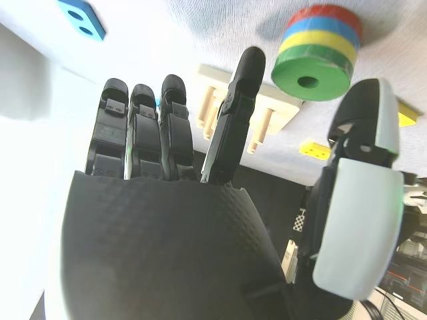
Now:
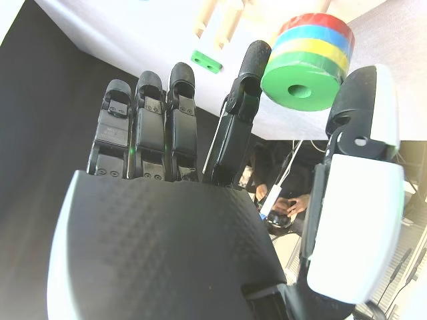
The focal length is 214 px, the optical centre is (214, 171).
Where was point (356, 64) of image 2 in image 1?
hidden
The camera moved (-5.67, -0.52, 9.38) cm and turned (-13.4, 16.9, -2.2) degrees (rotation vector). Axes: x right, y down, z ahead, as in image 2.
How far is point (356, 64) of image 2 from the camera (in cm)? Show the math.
Same point in image 1: hidden, so can't triangulate
Depth ≈ 19.4 cm
